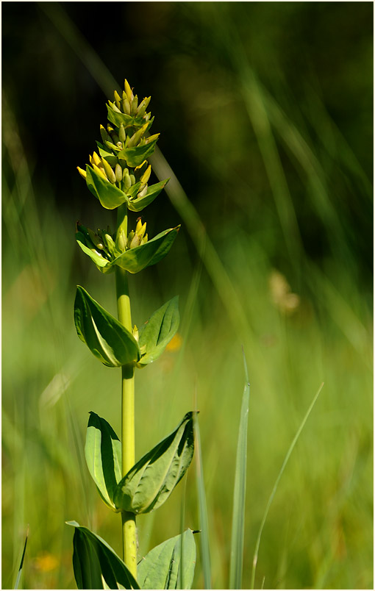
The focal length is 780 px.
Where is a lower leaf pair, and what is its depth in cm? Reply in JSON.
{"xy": [143, 472], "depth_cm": 111.6}
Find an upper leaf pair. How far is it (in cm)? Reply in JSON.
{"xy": [120, 337], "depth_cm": 113.4}
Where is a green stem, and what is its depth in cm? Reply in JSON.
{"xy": [125, 403], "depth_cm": 112.7}
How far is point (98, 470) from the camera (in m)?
1.18
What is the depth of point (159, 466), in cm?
112.1
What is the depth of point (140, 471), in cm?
111.3
